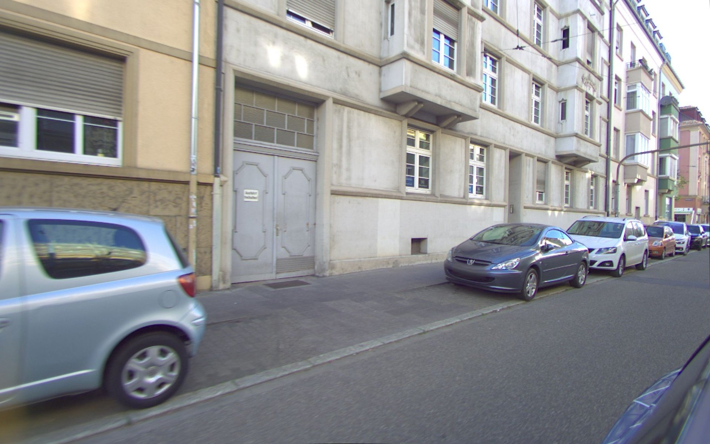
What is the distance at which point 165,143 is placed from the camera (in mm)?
6287

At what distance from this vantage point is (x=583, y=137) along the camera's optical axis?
17120 millimetres

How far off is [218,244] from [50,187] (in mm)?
2580

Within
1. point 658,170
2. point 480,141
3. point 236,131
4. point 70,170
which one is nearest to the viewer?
point 70,170

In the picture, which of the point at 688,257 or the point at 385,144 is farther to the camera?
the point at 688,257

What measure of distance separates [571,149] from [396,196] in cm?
1135

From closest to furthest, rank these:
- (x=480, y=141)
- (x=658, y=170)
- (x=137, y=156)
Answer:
1. (x=137, y=156)
2. (x=480, y=141)
3. (x=658, y=170)

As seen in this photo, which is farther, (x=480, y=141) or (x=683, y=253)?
(x=683, y=253)

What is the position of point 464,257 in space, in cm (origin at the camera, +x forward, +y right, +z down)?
(727, 227, 75)

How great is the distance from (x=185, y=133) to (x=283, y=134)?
2.21m

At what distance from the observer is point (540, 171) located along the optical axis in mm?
16359

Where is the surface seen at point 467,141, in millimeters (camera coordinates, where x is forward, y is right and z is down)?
(12261, 3905, -2457)

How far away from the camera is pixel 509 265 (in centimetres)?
694

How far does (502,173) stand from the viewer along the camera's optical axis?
13.9 metres

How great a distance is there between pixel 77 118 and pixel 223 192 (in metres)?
2.43

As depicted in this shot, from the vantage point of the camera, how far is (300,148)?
8298 mm

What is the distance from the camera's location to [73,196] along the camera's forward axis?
5422mm

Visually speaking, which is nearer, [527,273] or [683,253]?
[527,273]

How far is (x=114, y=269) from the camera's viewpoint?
276 cm

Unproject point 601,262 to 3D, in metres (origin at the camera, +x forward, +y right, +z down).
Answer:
(10.46, 7.16, 1.23)

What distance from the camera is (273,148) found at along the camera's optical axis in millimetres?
7881

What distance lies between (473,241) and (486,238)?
0.35 m

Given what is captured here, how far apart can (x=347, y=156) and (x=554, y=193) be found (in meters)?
12.5
